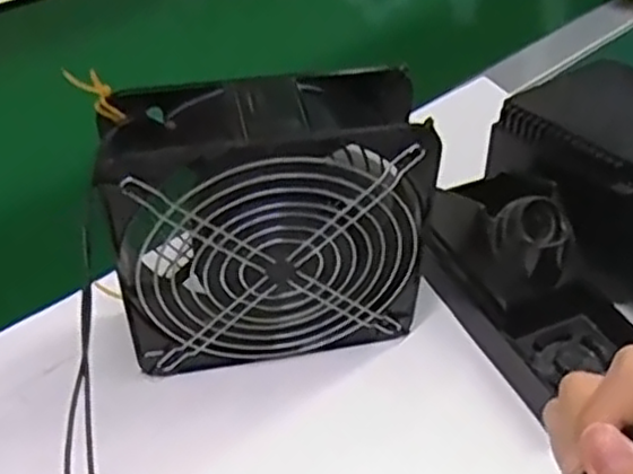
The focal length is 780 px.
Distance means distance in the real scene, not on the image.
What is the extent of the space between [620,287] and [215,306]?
0.238 m

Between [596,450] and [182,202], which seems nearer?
[596,450]

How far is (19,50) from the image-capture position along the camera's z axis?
111.4 cm

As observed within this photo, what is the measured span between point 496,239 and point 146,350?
0.639 ft

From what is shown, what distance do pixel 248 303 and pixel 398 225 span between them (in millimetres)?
85

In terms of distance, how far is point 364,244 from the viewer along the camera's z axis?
1.235 feet

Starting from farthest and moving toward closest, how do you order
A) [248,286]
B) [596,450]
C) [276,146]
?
1. [248,286]
2. [276,146]
3. [596,450]

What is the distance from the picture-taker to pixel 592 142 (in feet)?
1.446

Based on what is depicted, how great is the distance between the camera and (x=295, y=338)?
0.414 metres

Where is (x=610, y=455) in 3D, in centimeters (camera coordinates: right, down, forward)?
(9.5, 7.0, 24.9)

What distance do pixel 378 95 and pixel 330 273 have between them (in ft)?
0.300

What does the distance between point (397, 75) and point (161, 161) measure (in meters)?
0.125

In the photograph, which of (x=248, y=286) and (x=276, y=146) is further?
(x=248, y=286)

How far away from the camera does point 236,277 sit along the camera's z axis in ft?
1.236

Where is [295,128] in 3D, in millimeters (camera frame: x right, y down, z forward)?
(-9, -47, 338)

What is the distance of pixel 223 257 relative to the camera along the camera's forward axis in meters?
0.365

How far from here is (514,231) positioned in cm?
41.4

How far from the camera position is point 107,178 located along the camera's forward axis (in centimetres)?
32.4

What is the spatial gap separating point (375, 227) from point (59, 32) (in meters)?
0.884

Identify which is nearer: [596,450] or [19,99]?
[596,450]

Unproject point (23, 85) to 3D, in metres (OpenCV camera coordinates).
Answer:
(-0.423, -0.219, 1.132)

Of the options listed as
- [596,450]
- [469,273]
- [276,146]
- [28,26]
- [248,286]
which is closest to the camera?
[596,450]

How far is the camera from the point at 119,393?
15.76 inches
